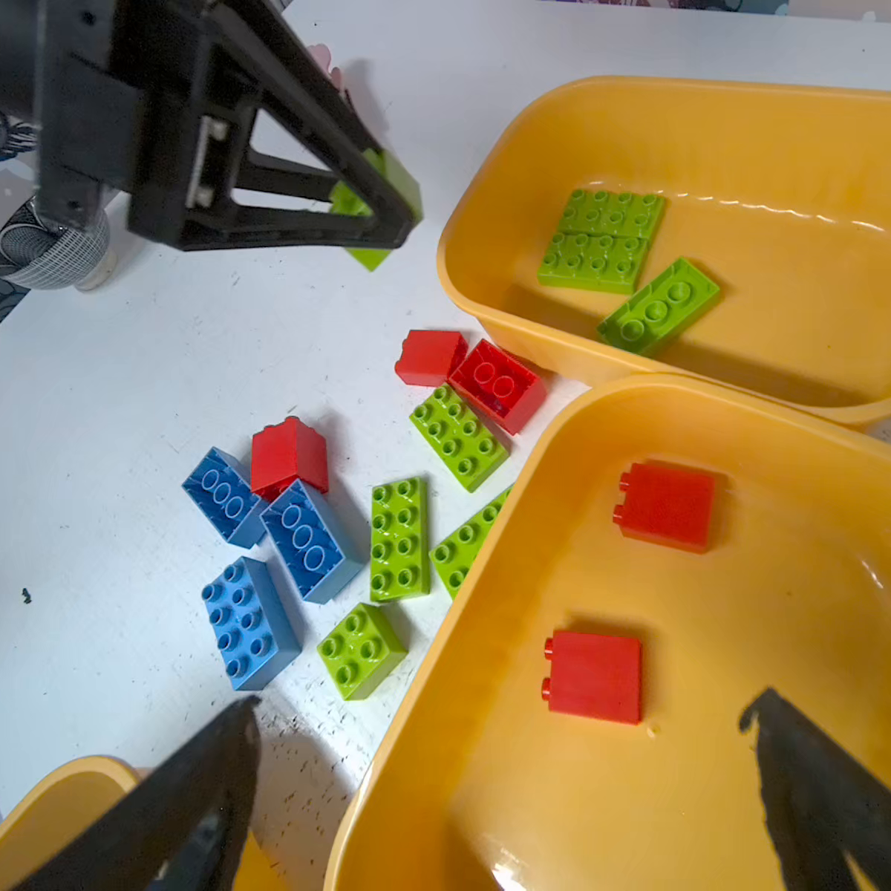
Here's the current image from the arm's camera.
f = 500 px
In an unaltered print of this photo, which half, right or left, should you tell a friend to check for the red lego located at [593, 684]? Right
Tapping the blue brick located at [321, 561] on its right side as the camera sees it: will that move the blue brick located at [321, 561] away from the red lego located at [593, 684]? Yes
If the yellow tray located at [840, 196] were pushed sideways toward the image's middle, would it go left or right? Left
